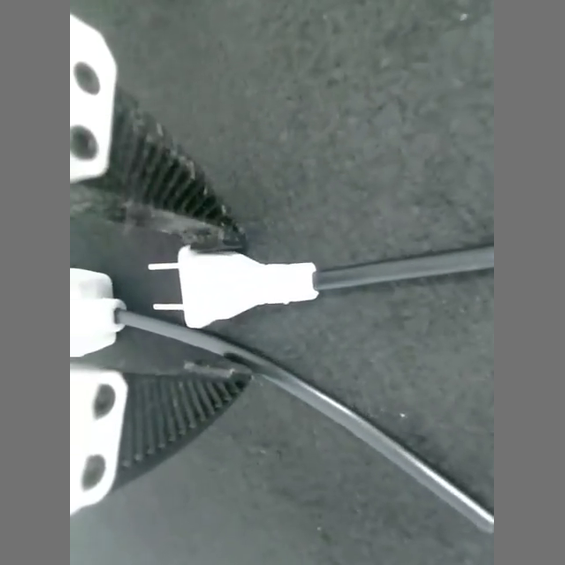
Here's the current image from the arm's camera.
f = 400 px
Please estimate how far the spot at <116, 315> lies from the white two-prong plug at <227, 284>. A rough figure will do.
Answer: 54 mm
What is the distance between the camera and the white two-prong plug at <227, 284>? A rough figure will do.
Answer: 120 mm
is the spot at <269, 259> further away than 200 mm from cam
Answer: No
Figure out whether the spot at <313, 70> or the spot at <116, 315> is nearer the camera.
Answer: The spot at <313, 70>
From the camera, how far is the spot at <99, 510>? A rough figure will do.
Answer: 179 mm
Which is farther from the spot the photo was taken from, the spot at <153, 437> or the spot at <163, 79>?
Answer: The spot at <163, 79>
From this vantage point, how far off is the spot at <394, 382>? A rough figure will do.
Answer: 101 mm
